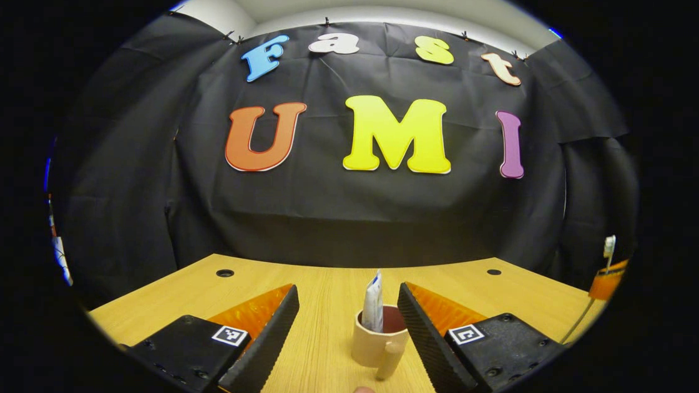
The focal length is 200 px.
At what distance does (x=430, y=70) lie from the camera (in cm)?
60.1

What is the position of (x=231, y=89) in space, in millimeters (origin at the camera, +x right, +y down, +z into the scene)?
(-476, -502, 596)

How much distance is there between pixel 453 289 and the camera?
407 mm

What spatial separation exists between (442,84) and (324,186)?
2.068 feet

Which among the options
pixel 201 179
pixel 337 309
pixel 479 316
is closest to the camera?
pixel 479 316

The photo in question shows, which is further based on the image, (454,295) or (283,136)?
(283,136)

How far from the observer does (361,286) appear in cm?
45.3

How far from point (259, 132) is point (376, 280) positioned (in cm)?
63.2

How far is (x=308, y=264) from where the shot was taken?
0.58 meters

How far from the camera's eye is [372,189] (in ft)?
1.91

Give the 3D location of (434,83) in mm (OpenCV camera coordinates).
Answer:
(322, -496, 597)

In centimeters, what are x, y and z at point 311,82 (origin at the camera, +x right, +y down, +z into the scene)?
(-14.1, -49.1, 62.8)

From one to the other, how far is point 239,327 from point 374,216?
0.52 metres

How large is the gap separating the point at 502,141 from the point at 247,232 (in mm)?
968

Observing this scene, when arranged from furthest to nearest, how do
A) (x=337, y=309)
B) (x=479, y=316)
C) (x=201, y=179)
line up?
(x=201, y=179)
(x=337, y=309)
(x=479, y=316)

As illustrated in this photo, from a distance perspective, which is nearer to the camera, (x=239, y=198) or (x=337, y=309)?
(x=337, y=309)

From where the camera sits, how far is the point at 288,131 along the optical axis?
605 millimetres

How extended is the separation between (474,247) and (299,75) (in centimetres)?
98.7

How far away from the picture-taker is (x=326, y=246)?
58.4 cm

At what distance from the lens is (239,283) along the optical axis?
15.60 inches

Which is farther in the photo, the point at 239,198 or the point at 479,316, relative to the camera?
the point at 239,198

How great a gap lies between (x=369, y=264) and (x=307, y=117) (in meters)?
0.58

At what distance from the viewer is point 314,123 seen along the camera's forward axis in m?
0.61
